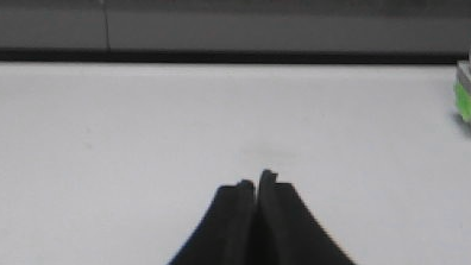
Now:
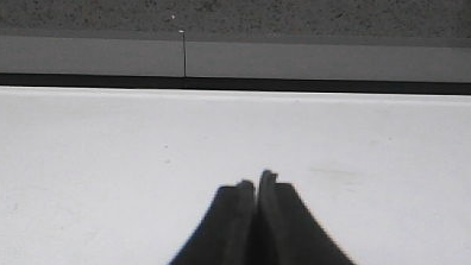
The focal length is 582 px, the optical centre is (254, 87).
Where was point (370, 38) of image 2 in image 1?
[301, 6]
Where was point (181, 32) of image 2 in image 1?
[101, 1]
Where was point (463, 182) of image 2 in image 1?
[392, 155]
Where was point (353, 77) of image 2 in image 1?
[285, 46]
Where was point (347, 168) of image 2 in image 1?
[279, 144]
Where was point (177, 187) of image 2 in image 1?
[100, 171]
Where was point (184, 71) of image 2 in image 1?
[106, 44]
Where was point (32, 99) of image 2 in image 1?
out of view
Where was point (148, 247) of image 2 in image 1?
[67, 241]
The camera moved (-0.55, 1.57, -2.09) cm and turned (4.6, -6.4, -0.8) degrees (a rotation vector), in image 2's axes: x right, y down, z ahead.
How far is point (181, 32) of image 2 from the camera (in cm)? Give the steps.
Match in image 1: (101, 1)
Lens distortion: small
Without the rotation = (101, 1) rotated by (-4.6, 6.4, 0.8) degrees = (171, 48)
Shift in y = 48 - 32 = 16 px
Pixels from centre = 48 - 87 = -39 px
Depth = (focal length * move down - pixels from centre * move ahead) / shift = (582 * 1.57 - (-39) * (-2.09)) / 16 = (913.74 - 81.51) / 16 = 832.23 / 16 = 52.0 cm
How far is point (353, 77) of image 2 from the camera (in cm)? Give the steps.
Match in image 1: (285, 46)
Lens distortion: small
Without the rotation = (285, 46) rotated by (-4.6, 6.4, 0.8) degrees = (351, 94)
Shift in y = 94 - 77 = 17 px
Pixels from centre = 94 - 87 = 7 px
Depth = (focal length * move down - pixels from centre * move ahead) / shift = (582 * 1.57 - 7 * (-2.09)) / 17 = (913.74 - (-14.63)) / 17 = 928.37 / 17 = 54.6 cm
